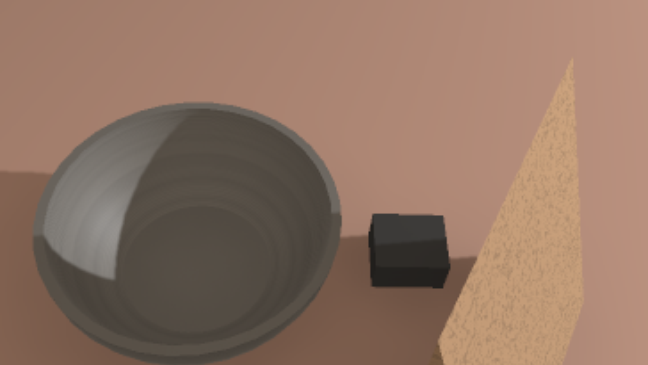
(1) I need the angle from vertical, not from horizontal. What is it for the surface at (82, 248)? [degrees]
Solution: 36
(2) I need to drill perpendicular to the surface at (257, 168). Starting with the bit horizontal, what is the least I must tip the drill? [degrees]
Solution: 32
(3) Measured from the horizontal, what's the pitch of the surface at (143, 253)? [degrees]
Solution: 0
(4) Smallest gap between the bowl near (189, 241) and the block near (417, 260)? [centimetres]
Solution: 2
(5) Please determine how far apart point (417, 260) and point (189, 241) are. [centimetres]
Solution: 8
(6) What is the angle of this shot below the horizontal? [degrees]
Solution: 53
